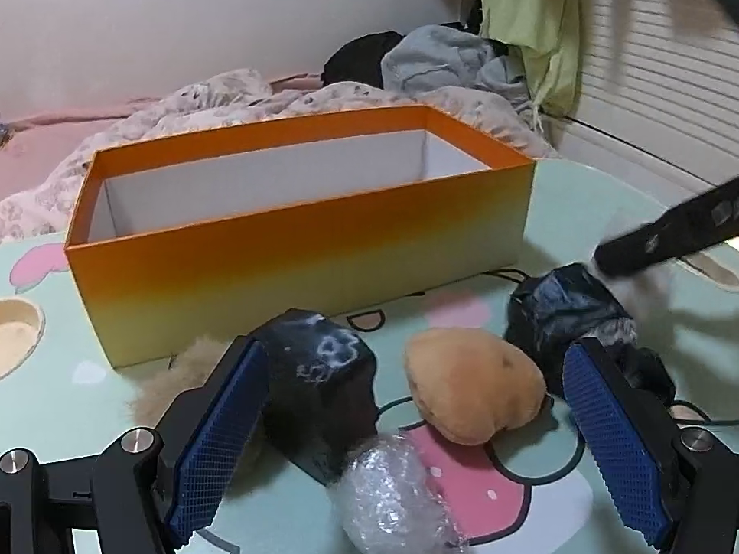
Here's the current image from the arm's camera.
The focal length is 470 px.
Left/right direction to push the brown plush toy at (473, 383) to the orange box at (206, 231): left.
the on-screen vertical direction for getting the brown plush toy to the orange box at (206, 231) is up
